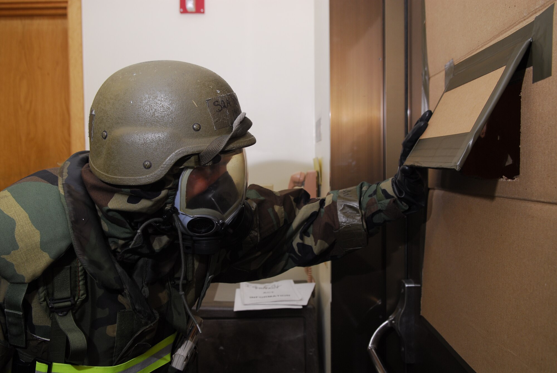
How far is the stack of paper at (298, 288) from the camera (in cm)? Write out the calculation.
Endpoints: (234, 296), (311, 293)
Real size ~ 29.6 cm
Size in the image = sqrt((311 - 234)**2 + (296 - 293)**2) = 77 px
Focal length ~ 320 px
Distance from the camera = focal length * real size / size in the image = 320 * 29.6 / 77 = 123.0 cm
